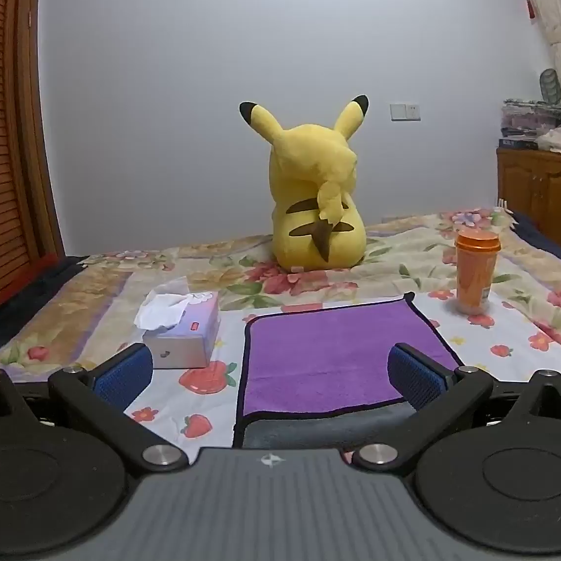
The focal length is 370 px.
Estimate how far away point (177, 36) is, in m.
1.606
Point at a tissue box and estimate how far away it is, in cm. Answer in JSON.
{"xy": [185, 346], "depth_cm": 50.0}
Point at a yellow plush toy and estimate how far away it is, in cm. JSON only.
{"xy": [317, 224], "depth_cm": 83.8}
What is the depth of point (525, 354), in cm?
43.3
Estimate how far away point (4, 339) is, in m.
0.554
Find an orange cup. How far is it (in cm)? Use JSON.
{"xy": [478, 248], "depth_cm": 53.2}
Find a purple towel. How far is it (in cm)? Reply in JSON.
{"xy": [319, 362], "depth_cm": 49.5}
